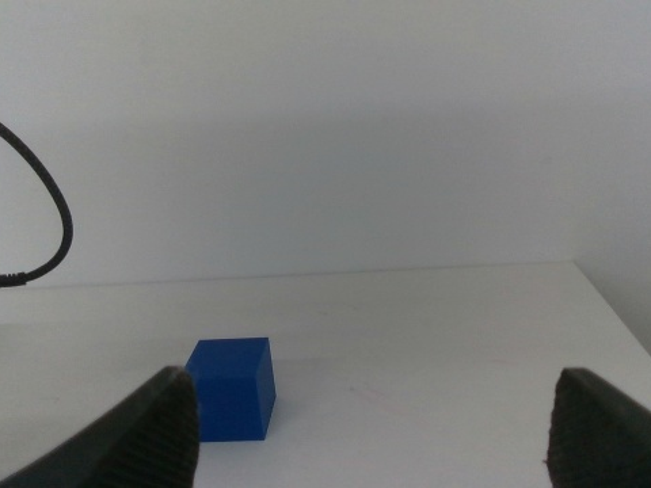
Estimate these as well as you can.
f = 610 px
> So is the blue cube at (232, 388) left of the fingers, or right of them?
Left.
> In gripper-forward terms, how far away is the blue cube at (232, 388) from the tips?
237 millimeters.
